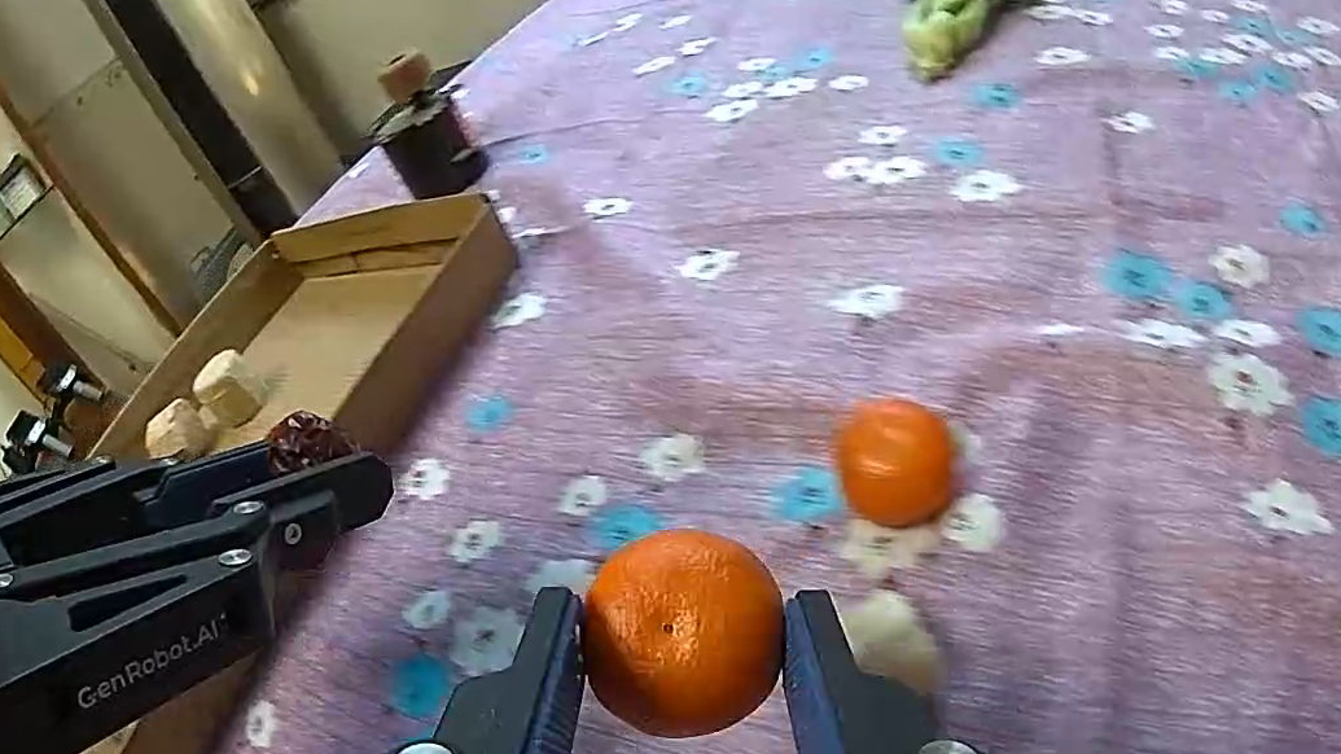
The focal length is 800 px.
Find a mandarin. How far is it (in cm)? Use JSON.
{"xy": [684, 631], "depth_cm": 11.1}
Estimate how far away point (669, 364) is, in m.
0.29
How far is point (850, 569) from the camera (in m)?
0.21
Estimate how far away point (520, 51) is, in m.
0.63
